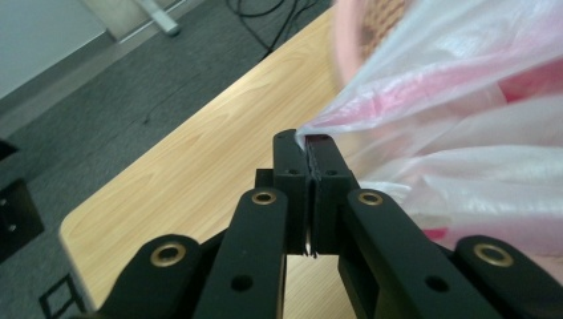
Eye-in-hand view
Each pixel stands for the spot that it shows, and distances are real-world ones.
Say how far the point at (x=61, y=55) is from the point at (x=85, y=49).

0.1 metres

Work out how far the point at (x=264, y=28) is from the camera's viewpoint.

1.4 metres

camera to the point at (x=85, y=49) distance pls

1.4 metres

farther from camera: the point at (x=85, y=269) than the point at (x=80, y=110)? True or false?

false

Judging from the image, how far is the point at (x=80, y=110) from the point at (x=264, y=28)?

0.9 metres

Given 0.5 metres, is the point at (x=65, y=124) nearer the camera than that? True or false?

false

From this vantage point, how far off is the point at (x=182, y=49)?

1.4 metres

